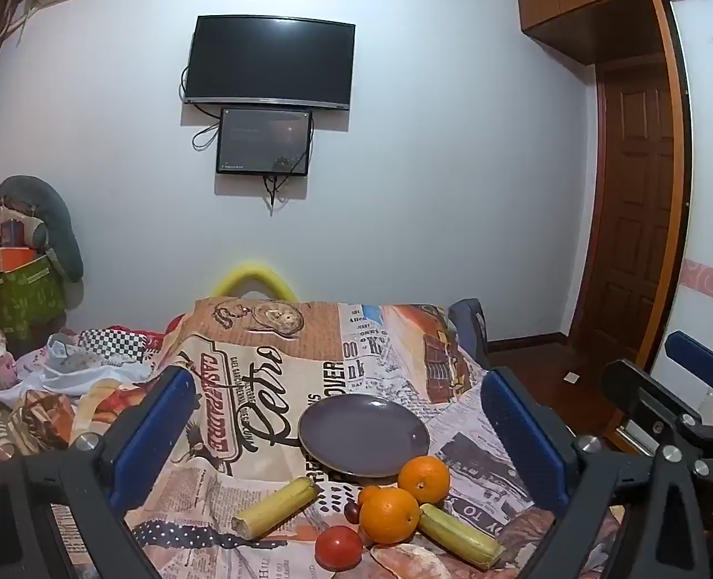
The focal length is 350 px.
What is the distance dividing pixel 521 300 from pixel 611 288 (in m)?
0.64

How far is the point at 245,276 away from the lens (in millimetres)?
1489

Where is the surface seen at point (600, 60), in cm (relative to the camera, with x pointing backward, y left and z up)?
(-147.5, -167.2, 148.9)

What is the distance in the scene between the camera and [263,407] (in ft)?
1.73

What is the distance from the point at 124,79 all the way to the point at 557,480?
5.899 ft

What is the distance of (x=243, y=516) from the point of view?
0.947 ft

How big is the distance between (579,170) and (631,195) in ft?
1.40

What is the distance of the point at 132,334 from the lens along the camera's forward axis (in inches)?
33.81

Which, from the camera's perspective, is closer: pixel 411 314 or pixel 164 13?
pixel 411 314

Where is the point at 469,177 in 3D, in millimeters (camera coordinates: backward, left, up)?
(-1664, -593, 574)

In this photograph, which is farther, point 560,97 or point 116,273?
point 560,97

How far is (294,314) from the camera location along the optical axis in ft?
2.75

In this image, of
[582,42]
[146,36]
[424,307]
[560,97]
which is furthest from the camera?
[560,97]

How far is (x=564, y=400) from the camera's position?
1.54 meters

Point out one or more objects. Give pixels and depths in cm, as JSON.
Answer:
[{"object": "small dark fruit", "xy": [350, 510], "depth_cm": 33.8}, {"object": "purple plate", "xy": [363, 433], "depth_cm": 49.4}, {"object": "red tomato", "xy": [337, 547], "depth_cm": 26.4}]

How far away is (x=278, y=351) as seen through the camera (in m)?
0.69

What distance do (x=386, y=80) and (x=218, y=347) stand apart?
55.15 inches

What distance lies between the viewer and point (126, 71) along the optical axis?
107.1 centimetres
